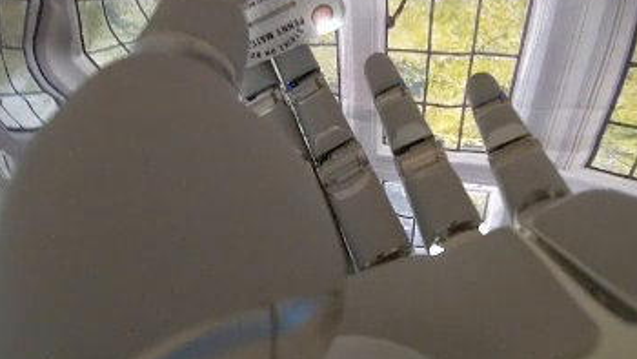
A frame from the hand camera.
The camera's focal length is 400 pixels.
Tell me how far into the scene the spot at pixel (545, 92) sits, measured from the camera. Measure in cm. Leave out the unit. 49.4
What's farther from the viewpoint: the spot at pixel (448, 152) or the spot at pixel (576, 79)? spot at pixel (448, 152)
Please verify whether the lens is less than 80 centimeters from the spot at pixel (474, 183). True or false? True
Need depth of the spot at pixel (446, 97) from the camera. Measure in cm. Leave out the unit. 53.3
